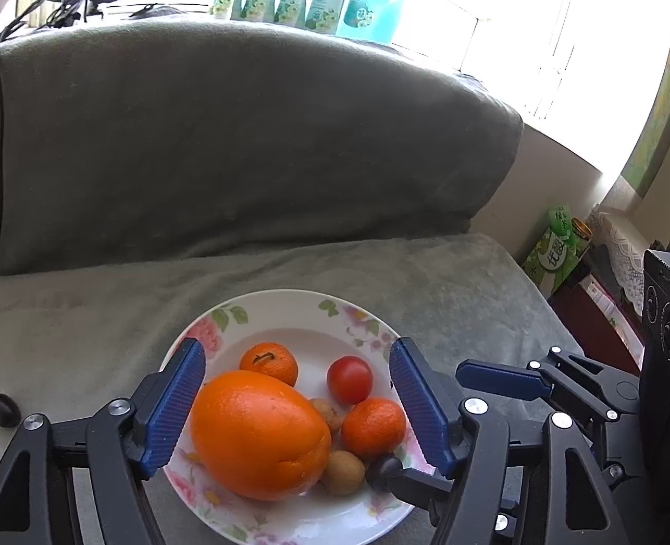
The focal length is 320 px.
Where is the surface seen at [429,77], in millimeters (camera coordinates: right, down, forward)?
(97, -185, 260)

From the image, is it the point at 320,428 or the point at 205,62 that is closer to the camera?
the point at 320,428

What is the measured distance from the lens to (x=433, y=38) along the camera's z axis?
39.23 inches

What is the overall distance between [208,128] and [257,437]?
0.206 m

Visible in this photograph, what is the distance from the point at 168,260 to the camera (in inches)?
10.73

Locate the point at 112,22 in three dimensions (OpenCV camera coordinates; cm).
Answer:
(-14.5, -17.1, 12.6)

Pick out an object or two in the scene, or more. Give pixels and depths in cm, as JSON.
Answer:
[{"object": "green carton", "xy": [556, 255], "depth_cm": 62.8}, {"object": "plate", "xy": [304, 323], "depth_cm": 22.8}]

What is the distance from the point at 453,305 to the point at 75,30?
406 mm

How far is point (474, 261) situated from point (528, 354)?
14.2cm

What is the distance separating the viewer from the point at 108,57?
5.15 inches

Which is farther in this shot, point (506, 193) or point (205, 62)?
point (506, 193)

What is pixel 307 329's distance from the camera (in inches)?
8.97

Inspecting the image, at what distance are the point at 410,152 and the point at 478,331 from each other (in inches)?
7.76

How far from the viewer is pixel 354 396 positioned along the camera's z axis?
19.5cm

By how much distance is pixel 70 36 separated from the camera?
10.7cm

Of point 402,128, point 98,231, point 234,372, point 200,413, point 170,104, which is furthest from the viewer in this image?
point 402,128

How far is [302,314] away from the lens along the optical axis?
22.9 cm

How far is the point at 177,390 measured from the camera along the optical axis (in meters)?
0.085
